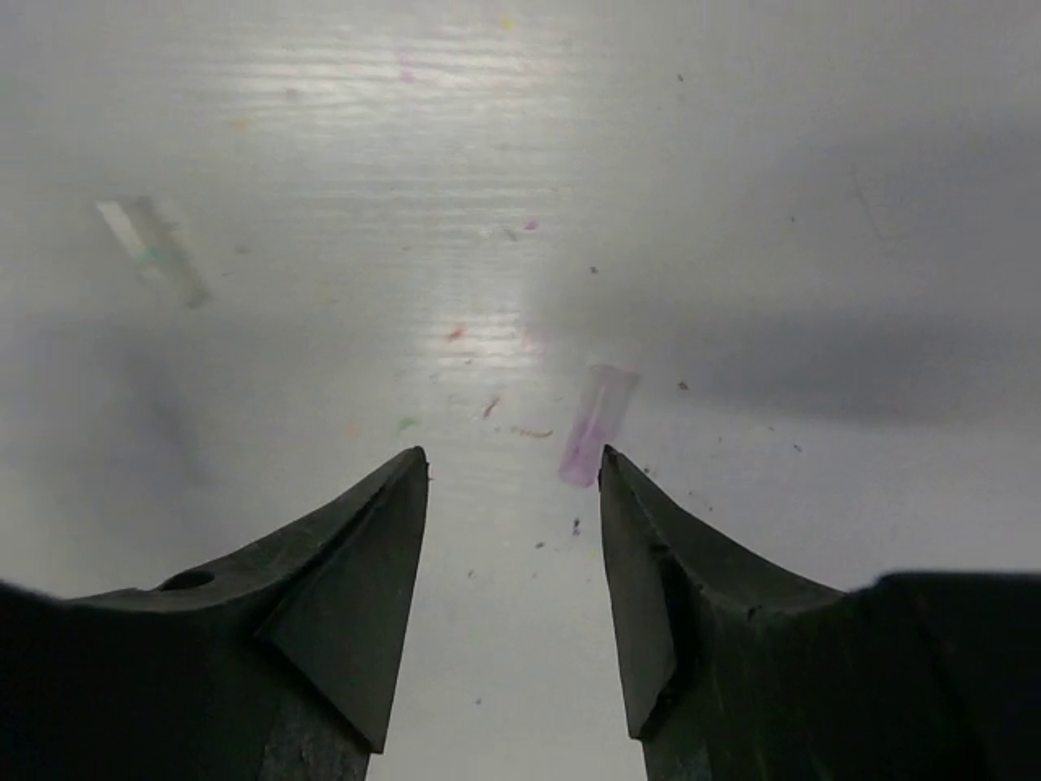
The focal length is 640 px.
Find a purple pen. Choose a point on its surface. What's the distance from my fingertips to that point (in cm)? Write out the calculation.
Where the fingertips would meet: at (510, 466), depth ≈ 14.9 cm
Purple pen: at (609, 386), depth ≈ 20.1 cm
Ahead = object depth − fingertip depth = 20.1 − 14.9 = 5.2 cm
Right of the fingertips ≈ 2.9 cm
Down from the fingertips ≈ -1.9 cm
Distance = √(ahead² + right² + down²) = √(5.2² + 2.9² + (-1.9)²) = 6.2 cm
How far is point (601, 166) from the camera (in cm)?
17.9
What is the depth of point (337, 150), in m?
0.192
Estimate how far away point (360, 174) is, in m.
0.193
